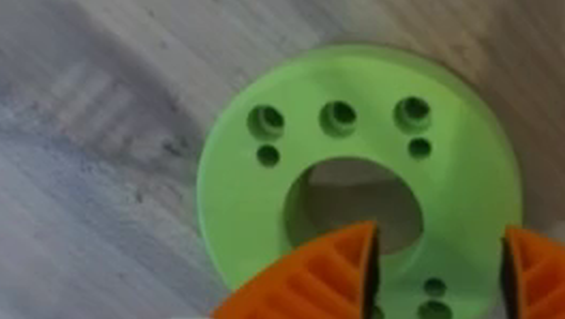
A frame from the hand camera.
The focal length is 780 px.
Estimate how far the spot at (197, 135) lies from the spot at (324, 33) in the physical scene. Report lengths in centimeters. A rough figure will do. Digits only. 5
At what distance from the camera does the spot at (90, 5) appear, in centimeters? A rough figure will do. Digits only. 23
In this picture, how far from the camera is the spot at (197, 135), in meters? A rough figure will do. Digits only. 0.24
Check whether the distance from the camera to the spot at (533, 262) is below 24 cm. Yes
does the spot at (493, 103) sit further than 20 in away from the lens No
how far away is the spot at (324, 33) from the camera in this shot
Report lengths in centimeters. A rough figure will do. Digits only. 22
